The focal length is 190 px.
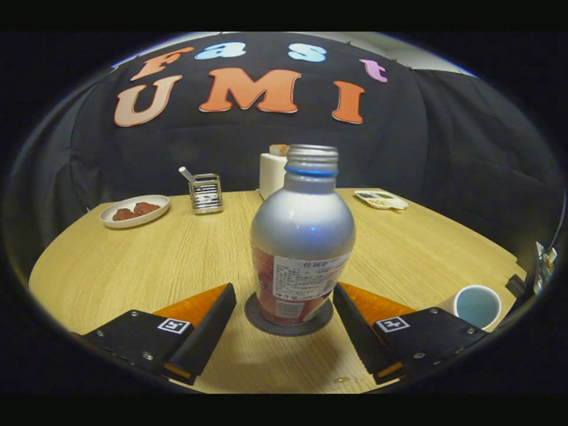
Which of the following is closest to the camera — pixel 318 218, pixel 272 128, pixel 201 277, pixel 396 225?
pixel 318 218

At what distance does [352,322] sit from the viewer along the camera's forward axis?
0.095 m

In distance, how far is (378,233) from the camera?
13.04 inches

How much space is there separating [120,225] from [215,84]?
0.488 m

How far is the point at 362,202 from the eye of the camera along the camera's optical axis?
19.47 inches

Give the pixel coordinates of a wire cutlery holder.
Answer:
(205, 193)

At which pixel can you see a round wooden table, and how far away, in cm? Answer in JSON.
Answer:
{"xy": [144, 260], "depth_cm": 21.6}

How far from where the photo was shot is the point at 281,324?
0.144 m

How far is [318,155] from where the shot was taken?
3.42 inches

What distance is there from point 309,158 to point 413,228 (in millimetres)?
389

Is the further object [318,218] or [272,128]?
[272,128]

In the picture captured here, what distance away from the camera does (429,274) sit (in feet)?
0.711

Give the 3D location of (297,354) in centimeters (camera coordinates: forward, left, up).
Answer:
(12.1, -1.3, -13.6)

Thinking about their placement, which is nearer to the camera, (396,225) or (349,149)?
(396,225)

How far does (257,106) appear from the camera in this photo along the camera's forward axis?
468mm

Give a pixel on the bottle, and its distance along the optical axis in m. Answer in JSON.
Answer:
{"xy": [302, 236], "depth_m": 0.088}

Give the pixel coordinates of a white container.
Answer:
[272, 173]

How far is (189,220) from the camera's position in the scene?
34.3cm

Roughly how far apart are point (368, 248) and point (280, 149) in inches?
12.30

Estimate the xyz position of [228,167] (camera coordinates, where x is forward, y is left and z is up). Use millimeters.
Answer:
(560, 169, 162)

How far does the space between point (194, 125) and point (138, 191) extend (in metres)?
0.314

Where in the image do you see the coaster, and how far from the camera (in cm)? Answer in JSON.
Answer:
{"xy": [290, 330], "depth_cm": 14.2}
